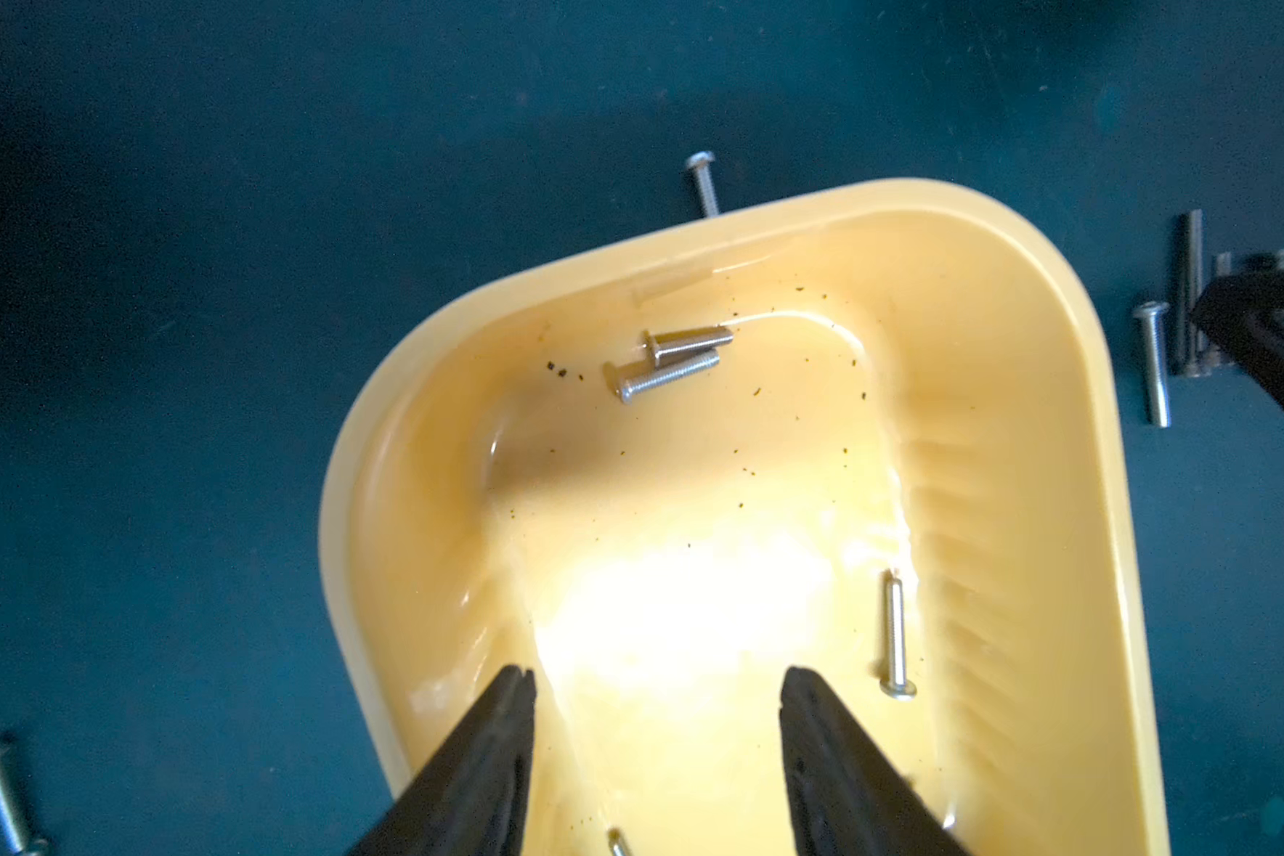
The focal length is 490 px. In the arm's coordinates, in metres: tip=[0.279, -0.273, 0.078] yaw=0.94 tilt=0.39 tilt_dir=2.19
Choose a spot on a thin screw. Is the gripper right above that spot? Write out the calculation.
Thin screw: pixel (630, 385)
Going straight down, the gripper lands at: (635, 565)
Gap right in the image: about -0.002 m
Gap up in the image: about 0.055 m
Image right, in the arm's axes = (cos(yaw), sin(yaw)) = (cos(0.94), sin(0.94)) = (0.590, 0.808)
Image up, in the arm's axes = (-sin(yaw), cos(yaw)) = (-0.808, 0.590)
Move = gap right * image right + gap up * image up = -0.002 * (0.590, 0.808) + 0.055 * (-0.808, 0.590) = (-0.046, 0.031) m
Target = tip + move = (0.279, -0.273) + (-0.046, 0.031) = (0.233, -0.242) m
Length of the move = sqrt((-0.046)^2 + 0.031^2) = 0.055 m
Lined up (within 0.02 m)? 0.055 >= 0.02, so no
